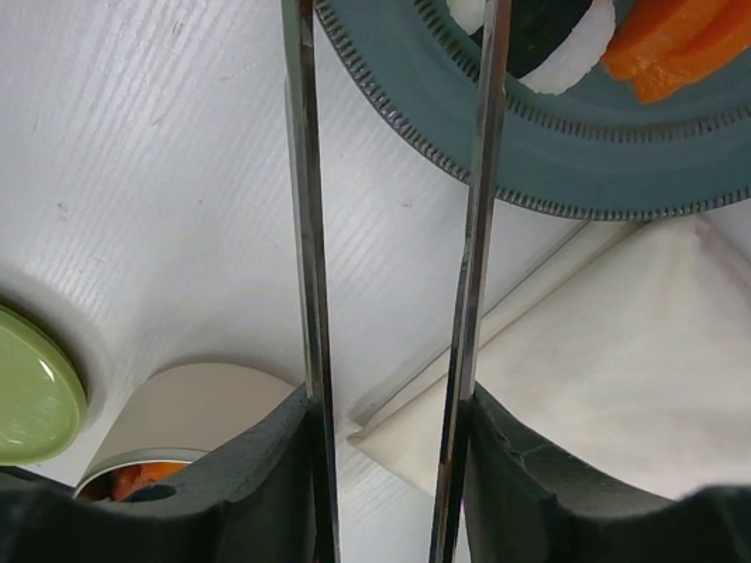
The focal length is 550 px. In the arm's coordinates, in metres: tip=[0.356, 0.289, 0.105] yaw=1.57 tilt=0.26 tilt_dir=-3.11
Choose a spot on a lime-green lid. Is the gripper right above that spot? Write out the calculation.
Lime-green lid: at (13, 387)
Spot straight below the gripper: (393, 229)
Error right in the image ~ -0.189 m
Error up in the image ~ -0.083 m
Image right, in the arm's axes = (cos(yaw), sin(yaw)) = (cos(1.57), sin(1.57)) = (0.001, 1.000)
Image up, in the arm's axes = (-sin(yaw), cos(yaw)) = (-1.000, 0.001)
Move = error right * image right + error up * image up = -0.189 * (0.001, 1.000) + (-0.083) * (-1.000, 0.001) = (0.083, -0.189) m
New position = tip + move = (0.356, 0.289) + (0.083, -0.189) = (0.439, 0.100) m
Length of the move = sqrt(0.083**2 + (-0.189)**2) = 0.206 m
Lined up (within 0.02 m)? 0.206 >= 0.02, so no
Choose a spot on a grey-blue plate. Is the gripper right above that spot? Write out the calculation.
Grey-blue plate: at (586, 152)
Spot straight below the gripper: (393, 229)
Error right in the image ~ 0.067 m
Error up in the image ~ 0.037 m
Image right, in the arm's axes = (cos(yaw), sin(yaw)) = (cos(1.57), sin(1.57)) = (0.001, 1.000)
Image up, in the arm's axes = (-sin(yaw), cos(yaw)) = (-1.000, 0.001)
Move = error right * image right + error up * image up = 0.067 * (0.001, 1.000) + 0.037 * (-1.000, 0.001) = (-0.037, 0.067) m
New position = tip + move = (0.356, 0.289) + (-0.037, 0.067) = (0.319, 0.356) m
Length of the move = sqrt((-0.037)**2 + 0.067**2) = 0.077 m
Lined up (within 0.02 m)? 0.077 >= 0.02, so no
